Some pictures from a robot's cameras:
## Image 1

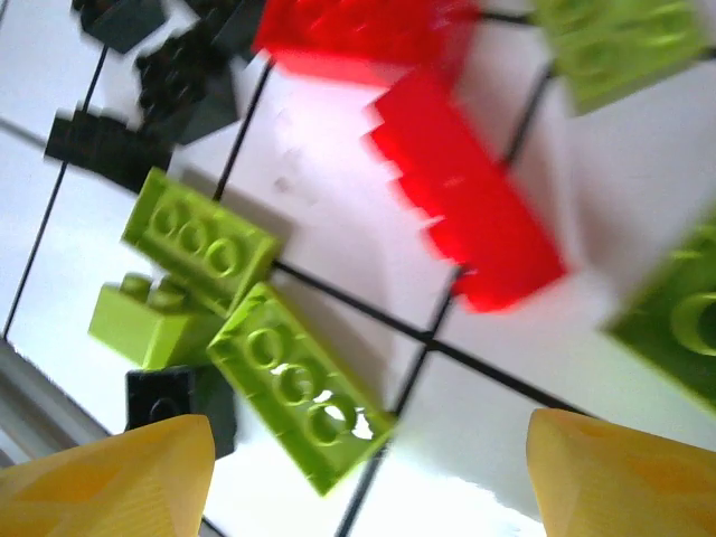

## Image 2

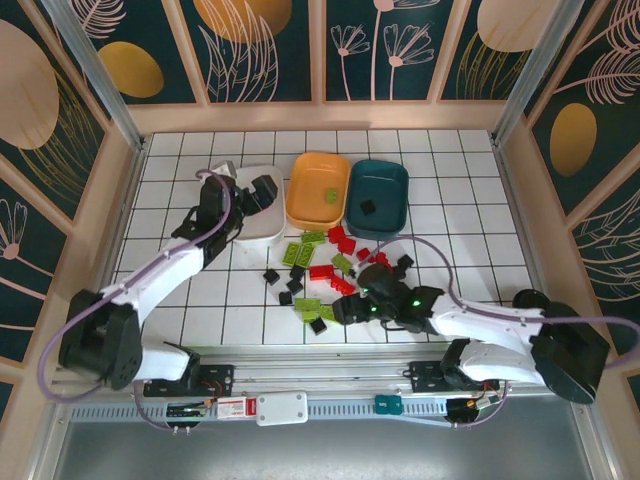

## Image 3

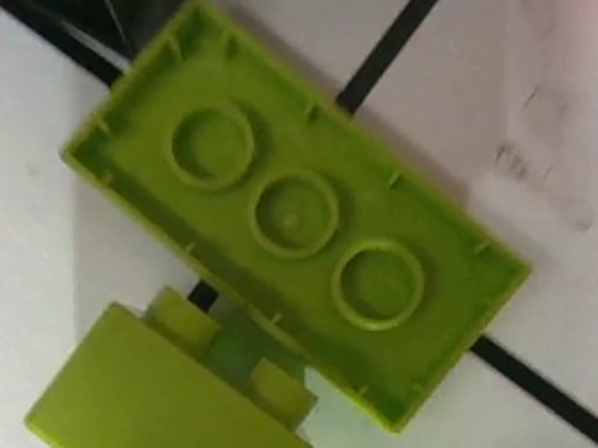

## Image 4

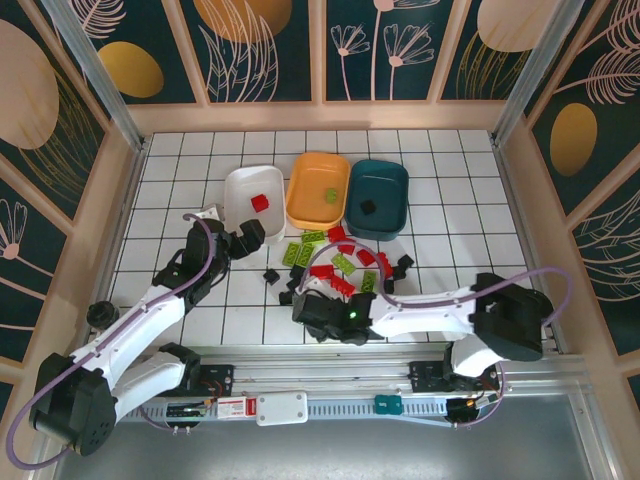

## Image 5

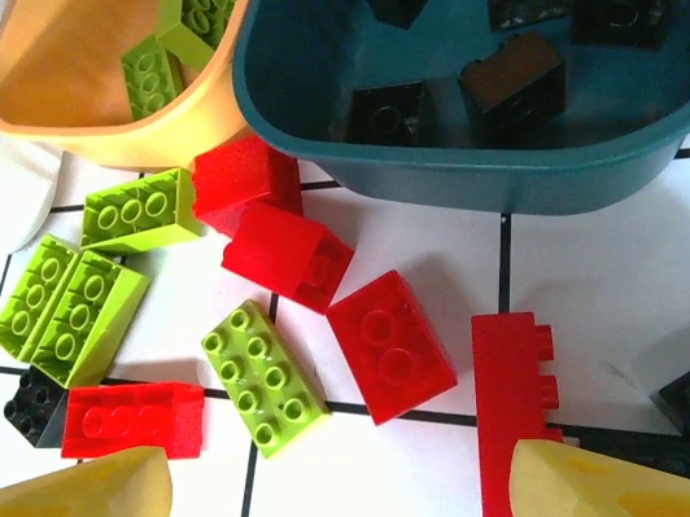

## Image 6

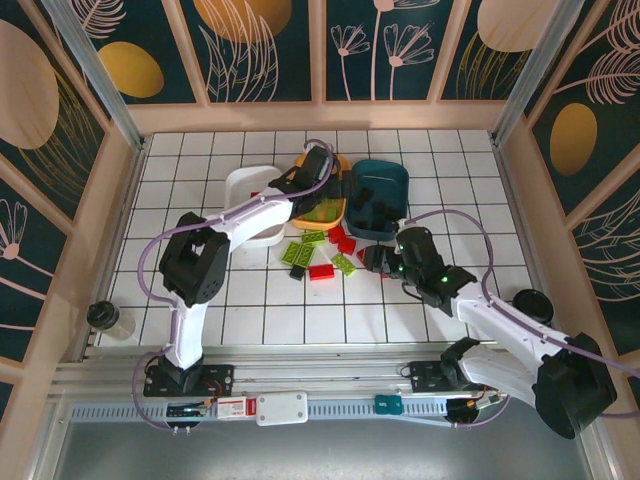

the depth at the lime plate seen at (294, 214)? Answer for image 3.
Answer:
Somewhere near 12.9 cm.
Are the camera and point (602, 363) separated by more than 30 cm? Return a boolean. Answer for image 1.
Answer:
false
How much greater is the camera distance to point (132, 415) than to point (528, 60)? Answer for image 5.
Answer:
Looks like 3.2 cm.
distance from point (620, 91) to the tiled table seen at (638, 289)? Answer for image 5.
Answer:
About 7.7 cm.
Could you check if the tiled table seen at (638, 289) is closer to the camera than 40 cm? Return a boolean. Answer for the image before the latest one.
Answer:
true
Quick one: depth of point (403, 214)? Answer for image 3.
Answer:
It's about 12.9 cm away.
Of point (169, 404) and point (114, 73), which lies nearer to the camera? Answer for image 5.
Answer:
Point (169, 404) is closest.
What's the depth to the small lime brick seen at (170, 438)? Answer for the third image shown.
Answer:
It's about 10.2 cm away.
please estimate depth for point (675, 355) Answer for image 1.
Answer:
It's roughly 9.3 cm from the lens.
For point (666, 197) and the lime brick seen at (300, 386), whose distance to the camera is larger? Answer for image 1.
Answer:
The lime brick seen at (300, 386) lies farther out.
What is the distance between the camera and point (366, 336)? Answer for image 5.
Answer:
The camera is 18.7 cm from point (366, 336).
